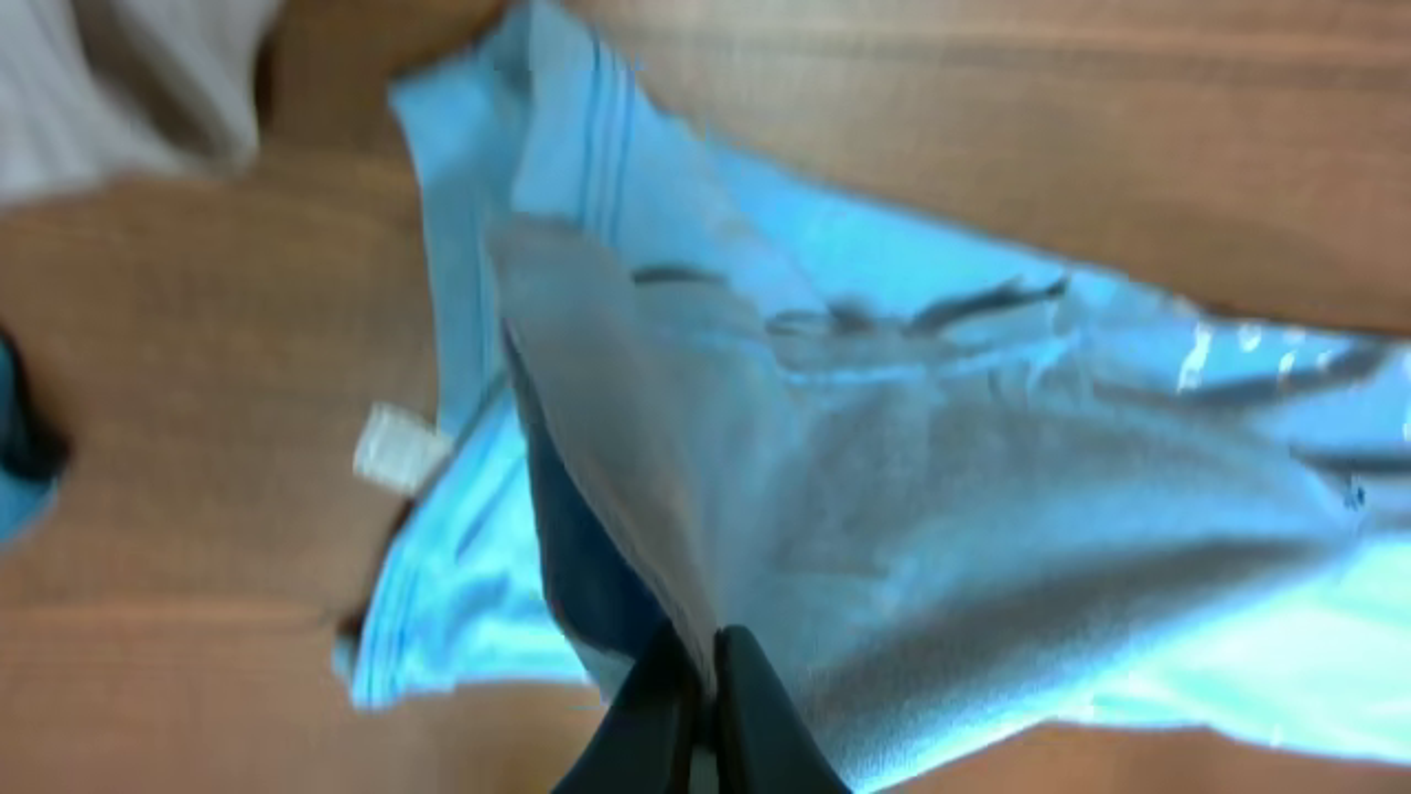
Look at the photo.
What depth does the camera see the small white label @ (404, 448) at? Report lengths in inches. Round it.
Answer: 9 inches.
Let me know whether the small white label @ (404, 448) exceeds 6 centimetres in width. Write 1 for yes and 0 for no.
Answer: 0
